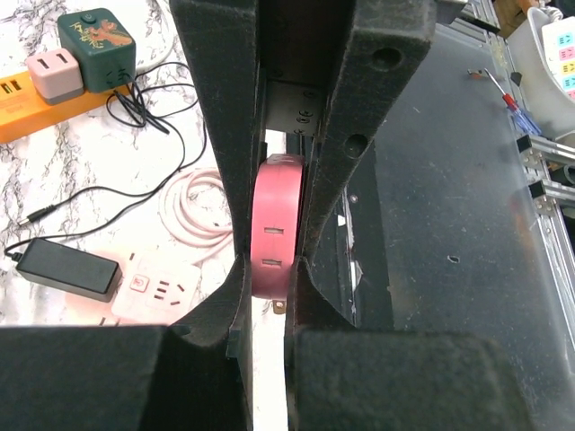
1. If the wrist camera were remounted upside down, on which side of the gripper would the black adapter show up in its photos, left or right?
Right.
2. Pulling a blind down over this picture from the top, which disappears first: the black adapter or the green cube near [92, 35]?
The green cube.
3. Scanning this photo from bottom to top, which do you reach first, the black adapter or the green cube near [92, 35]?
The black adapter.
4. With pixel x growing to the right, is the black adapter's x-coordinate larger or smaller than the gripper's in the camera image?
Smaller.
